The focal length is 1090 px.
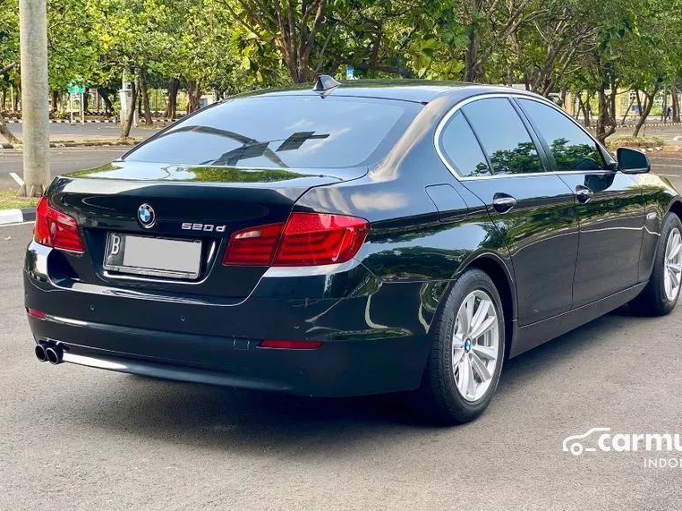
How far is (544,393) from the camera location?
537cm

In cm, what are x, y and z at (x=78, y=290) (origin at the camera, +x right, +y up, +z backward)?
(-109, -14, -451)

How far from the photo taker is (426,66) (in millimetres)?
20823

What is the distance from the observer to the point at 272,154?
474 cm

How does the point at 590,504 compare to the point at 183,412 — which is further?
the point at 183,412

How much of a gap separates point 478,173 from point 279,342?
1.46 meters

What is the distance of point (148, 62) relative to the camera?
3630 centimetres

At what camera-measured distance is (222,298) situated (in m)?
4.20

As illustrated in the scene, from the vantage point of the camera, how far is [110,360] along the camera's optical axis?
4.49m

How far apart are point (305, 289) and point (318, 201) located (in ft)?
1.13

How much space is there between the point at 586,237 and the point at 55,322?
9.45 feet

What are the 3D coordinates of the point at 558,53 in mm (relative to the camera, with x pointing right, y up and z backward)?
(5916, 5491, -29418)

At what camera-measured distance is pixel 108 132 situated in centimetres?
5151

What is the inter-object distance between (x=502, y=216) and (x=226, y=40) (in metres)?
20.3

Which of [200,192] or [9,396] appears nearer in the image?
[200,192]

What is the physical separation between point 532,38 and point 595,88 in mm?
5927

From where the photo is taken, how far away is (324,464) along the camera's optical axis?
4240 mm

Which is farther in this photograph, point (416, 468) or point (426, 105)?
point (426, 105)

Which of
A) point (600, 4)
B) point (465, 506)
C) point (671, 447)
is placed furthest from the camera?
point (600, 4)

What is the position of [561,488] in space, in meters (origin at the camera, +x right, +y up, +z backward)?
(0.81, -0.86, -3.99)

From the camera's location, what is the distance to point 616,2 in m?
24.0

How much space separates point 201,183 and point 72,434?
125 centimetres

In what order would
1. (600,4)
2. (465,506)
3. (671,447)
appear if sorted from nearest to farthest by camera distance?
(465,506) < (671,447) < (600,4)
